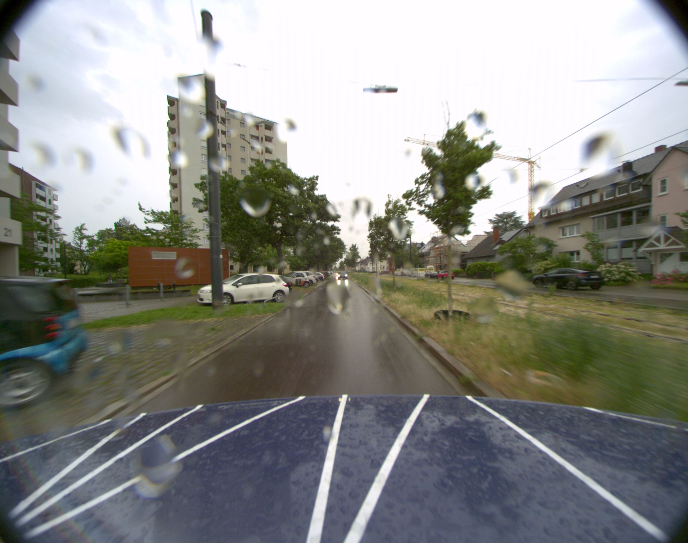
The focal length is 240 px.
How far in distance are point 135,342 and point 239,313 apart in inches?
134

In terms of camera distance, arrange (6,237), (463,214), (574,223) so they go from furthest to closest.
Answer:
(574,223), (6,237), (463,214)

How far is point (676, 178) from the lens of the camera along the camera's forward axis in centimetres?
1723

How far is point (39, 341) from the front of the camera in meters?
2.86

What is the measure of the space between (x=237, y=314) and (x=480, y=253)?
4419 cm

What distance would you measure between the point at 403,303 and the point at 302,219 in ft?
38.7

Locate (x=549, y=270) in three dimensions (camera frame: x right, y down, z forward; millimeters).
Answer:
(20746, -360, 24604)

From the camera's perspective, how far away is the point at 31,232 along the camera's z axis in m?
19.0

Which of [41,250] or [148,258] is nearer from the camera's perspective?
[148,258]

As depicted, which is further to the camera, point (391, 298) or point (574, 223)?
point (574, 223)

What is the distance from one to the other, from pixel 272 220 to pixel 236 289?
8107 mm

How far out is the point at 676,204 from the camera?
56.5ft

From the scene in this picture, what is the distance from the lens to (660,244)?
17.4 metres

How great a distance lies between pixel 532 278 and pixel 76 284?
4932 centimetres

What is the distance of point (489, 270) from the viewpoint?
118ft

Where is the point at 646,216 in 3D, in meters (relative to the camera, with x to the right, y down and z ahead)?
(27.88, -5.33, 22.35)

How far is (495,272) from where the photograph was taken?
103ft

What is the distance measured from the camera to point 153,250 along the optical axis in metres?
20.7

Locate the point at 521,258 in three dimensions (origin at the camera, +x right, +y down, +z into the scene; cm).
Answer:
(2016, -182, 2761)

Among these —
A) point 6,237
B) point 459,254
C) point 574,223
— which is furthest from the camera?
point 459,254

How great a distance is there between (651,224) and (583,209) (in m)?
6.79

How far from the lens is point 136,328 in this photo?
7056 mm

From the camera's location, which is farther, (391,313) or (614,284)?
(614,284)
